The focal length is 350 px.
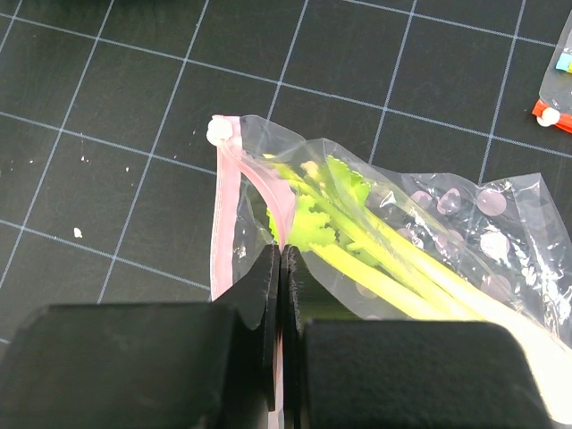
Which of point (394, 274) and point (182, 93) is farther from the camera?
point (182, 93)

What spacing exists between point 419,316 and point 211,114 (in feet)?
0.90

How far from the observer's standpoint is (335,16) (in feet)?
1.18

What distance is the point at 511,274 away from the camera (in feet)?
1.02

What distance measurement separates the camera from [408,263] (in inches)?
12.07

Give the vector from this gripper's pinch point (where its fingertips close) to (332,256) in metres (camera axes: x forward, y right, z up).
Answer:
(0.145, 0.041, -0.018)

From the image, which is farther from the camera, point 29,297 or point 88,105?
point 88,105

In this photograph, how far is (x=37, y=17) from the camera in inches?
15.19

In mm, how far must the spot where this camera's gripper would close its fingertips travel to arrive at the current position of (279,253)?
18

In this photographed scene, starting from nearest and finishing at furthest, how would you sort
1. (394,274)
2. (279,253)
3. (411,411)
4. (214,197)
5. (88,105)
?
1. (411,411)
2. (279,253)
3. (394,274)
4. (214,197)
5. (88,105)

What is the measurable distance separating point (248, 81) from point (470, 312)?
0.996 ft

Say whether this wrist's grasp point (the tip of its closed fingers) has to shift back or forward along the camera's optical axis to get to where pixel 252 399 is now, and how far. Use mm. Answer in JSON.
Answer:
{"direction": "back", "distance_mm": 89}

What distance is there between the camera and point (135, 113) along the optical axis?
0.36 metres

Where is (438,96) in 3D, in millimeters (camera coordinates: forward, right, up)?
(341, 148, 115)

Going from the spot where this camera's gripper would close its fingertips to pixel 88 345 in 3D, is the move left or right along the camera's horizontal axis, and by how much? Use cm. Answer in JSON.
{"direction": "left", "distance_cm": 1.6}

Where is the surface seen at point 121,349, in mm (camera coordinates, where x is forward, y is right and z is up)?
(32, -15, -13)

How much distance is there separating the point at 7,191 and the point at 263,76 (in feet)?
0.95

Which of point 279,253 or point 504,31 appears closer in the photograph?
point 279,253

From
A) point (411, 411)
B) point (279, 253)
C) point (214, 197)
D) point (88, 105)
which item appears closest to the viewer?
point (411, 411)

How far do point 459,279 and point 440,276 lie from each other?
0.064 ft

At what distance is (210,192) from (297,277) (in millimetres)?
256

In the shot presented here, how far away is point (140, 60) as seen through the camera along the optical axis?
14.56 inches

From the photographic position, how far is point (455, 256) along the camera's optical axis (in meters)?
0.32

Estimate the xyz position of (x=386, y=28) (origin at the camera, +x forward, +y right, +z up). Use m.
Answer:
(0.355, 0.101, 0.190)

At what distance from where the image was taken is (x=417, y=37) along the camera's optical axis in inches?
13.83

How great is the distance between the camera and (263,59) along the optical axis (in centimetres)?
36.0

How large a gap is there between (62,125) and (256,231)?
238 mm
